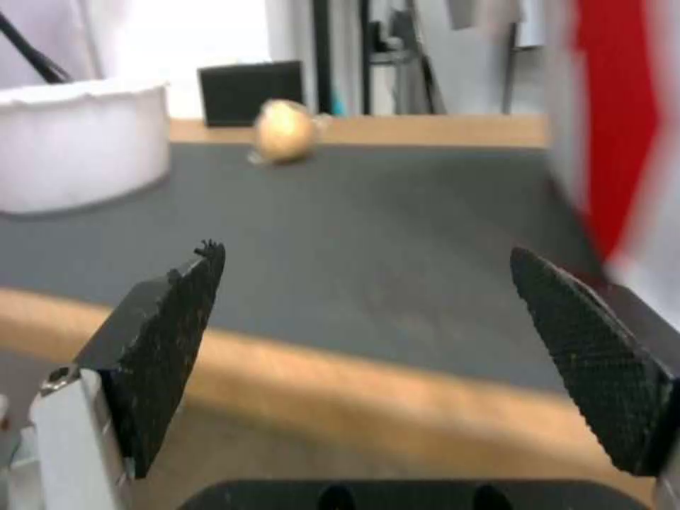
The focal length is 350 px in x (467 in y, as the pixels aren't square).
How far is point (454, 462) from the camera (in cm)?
17.6
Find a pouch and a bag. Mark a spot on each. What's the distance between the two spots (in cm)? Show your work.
Pouch: at (284, 133), depth ≈ 46.7 cm
Bag: at (624, 135), depth ≈ 17.5 cm
Offset across the image ≈ 23.5 cm
Depth offset = 46.7 − 17.5 = 29.2 cm
Distance = √(offset across the image² + depth offset²) = √(23.5² + 29.2²) = 37.5 cm
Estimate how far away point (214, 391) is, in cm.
21.6
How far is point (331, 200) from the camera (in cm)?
37.7
